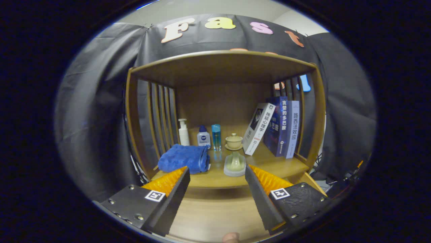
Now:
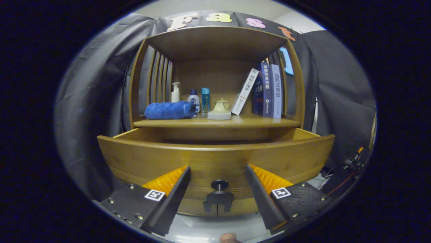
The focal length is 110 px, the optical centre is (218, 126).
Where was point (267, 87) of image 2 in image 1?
[284, 128]
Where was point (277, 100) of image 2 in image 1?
[292, 143]
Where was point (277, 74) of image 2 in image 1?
[297, 113]
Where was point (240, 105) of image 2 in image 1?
[254, 146]
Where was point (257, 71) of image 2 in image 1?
[273, 106]
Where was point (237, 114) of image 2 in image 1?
[250, 154]
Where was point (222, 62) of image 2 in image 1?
[231, 86]
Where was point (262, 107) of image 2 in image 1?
[275, 147]
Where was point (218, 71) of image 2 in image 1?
[226, 97]
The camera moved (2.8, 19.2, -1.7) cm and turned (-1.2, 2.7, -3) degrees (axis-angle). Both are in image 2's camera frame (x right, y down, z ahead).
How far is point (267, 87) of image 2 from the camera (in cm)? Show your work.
Match in image 1: (284, 128)
Lens distortion: too large to triangulate
Depth ~ 38.6 cm
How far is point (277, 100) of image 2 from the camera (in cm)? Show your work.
Match in image 1: (292, 143)
Lens distortion: too large to triangulate
Depth ~ 37.1 cm
